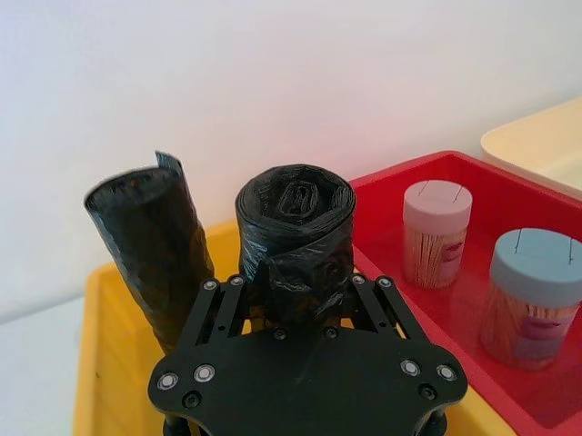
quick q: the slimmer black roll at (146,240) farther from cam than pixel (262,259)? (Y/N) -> Y.
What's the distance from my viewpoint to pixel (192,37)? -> Roughly 30.1 cm.
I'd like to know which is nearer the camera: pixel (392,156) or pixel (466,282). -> Pixel (466,282).
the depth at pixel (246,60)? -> Roughly 32.5 cm.
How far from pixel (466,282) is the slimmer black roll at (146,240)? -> Roughly 26.1 cm.
